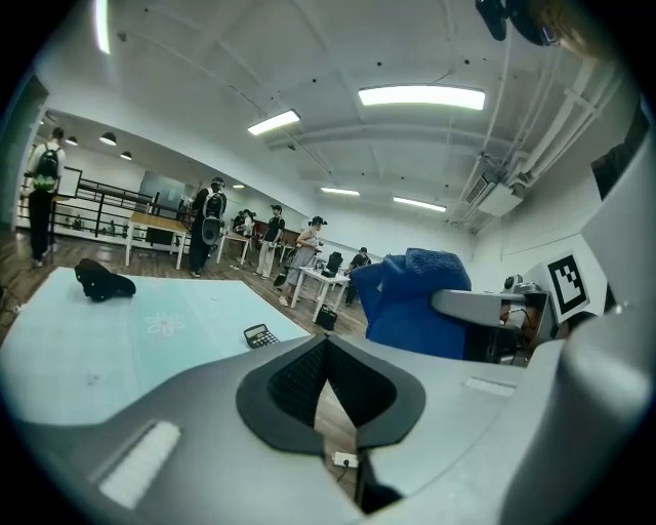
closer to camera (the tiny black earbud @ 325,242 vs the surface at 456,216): no tiny black earbud visible
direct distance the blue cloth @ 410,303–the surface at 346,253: 5.2 m
